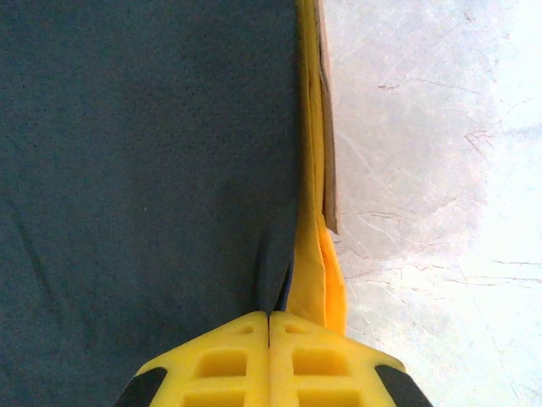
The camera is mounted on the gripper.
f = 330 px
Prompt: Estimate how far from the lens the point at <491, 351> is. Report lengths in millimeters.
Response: 121 mm

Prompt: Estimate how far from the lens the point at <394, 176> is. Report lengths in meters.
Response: 0.119 m

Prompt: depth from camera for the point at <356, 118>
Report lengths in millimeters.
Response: 119 mm

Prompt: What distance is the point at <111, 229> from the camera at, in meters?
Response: 0.123 m

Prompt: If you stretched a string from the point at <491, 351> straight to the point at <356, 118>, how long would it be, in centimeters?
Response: 9.9 cm

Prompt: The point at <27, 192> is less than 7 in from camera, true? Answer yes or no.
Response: yes

